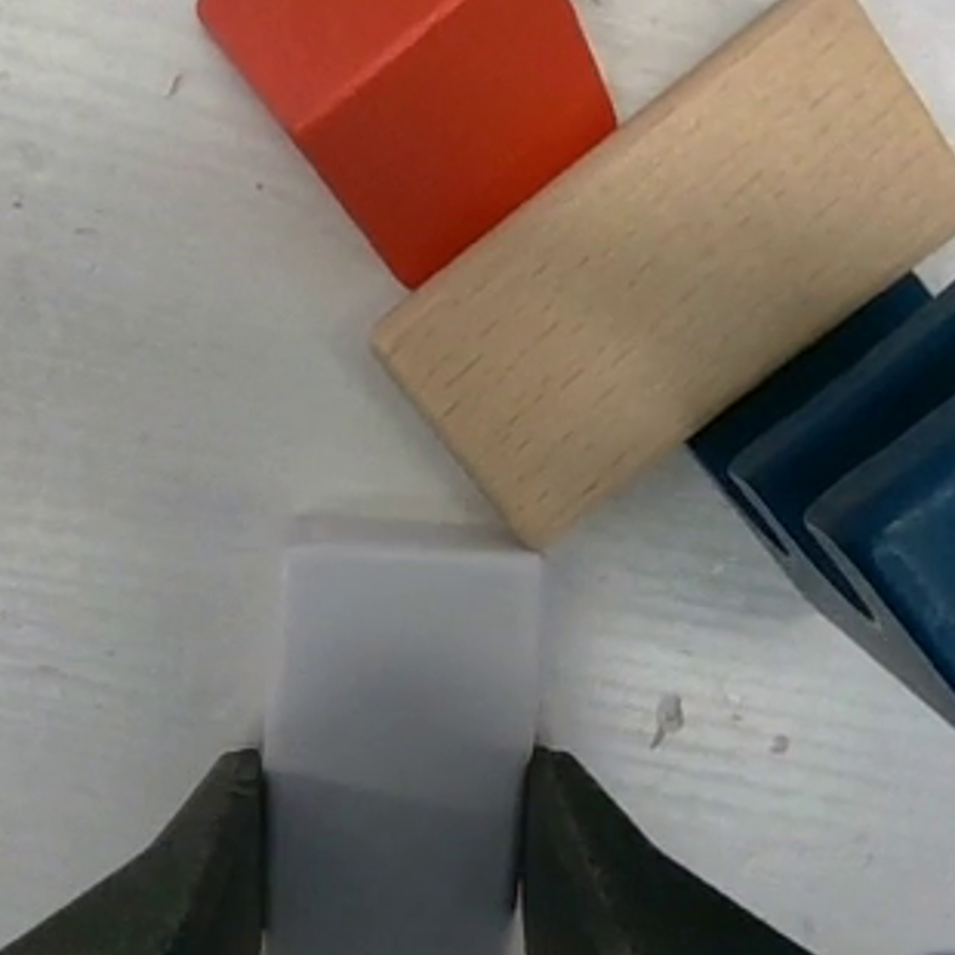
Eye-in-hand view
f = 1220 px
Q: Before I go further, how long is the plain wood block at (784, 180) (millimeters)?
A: 58 millimeters
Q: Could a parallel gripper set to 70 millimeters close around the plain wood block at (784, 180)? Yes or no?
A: Yes
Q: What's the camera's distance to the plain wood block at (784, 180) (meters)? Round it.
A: 0.12 meters
